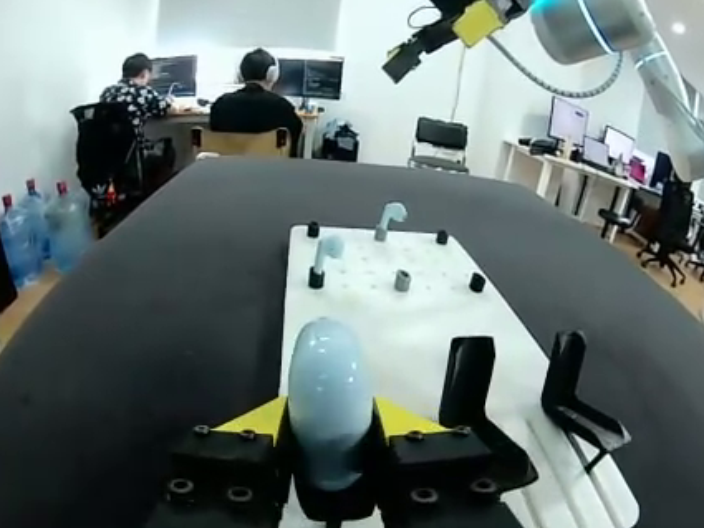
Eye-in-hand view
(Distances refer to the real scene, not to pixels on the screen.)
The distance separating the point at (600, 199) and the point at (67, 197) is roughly 443.7 cm.
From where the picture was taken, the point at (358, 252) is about 29.0 cm away.
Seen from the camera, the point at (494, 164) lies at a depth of 273.2 cm.
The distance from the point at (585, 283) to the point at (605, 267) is 9.2 cm.
